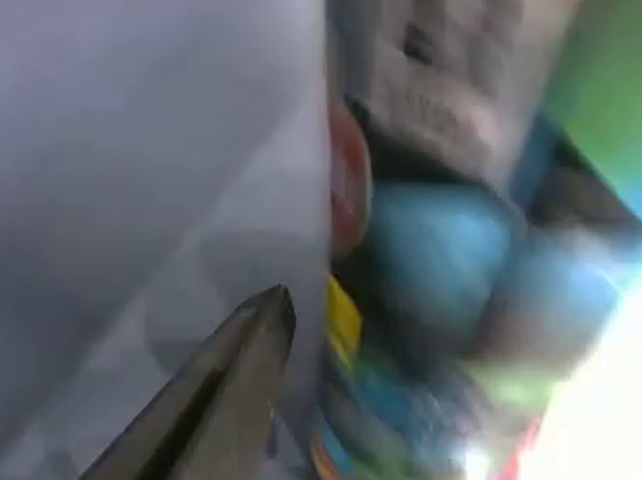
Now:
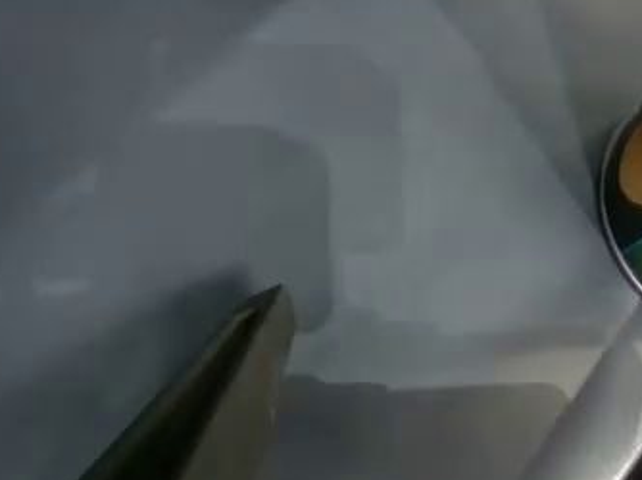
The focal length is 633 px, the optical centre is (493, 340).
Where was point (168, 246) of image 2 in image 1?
out of view
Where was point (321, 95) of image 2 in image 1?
[100, 385]
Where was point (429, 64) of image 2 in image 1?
[178, 341]
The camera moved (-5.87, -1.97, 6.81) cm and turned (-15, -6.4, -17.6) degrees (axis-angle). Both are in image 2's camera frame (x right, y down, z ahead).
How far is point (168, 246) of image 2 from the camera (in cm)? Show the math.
In image 1: out of view, so can't triangulate
Depth ≈ 14.0 cm
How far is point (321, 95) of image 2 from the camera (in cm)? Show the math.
In image 1: (100, 385)
Lens distortion: small
Corrected for the turn = (100, 385) rotated by (15, 6.4, 17.6) degrees = (208, 113)
Parallax in x = 208 − 321 = -113 px
Pixels from centre = 208 − 493 = -285 px
Depth = (focal length × move right − pixels from centre × move ahead) ÷ parallax = (633 × (-5.87) − (-285) × 6.81) ÷ (-113) = (-3715.71 − (-1940.85)) ÷ (-113) = -1774.86 ÷ (-113) = 15.7 cm
